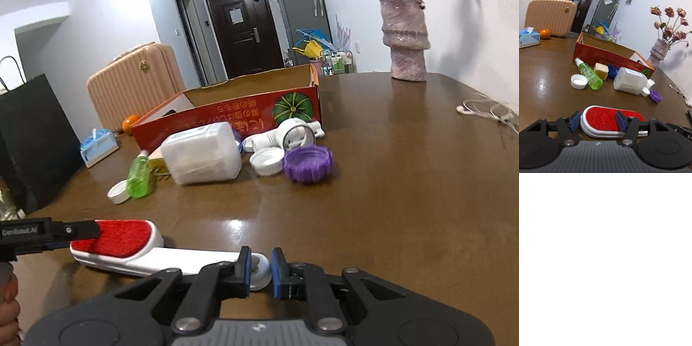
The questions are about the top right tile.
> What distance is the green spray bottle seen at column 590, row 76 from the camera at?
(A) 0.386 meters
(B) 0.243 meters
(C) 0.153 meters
B
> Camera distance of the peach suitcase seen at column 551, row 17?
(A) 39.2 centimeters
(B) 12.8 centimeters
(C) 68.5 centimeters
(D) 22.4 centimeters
A
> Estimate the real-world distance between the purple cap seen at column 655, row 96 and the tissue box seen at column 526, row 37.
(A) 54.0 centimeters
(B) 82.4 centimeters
A
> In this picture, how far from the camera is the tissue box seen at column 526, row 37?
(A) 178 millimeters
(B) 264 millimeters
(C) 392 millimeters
B
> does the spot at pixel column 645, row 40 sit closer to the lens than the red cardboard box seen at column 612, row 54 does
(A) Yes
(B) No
B
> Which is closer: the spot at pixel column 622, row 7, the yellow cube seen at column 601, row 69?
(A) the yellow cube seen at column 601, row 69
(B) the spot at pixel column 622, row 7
A
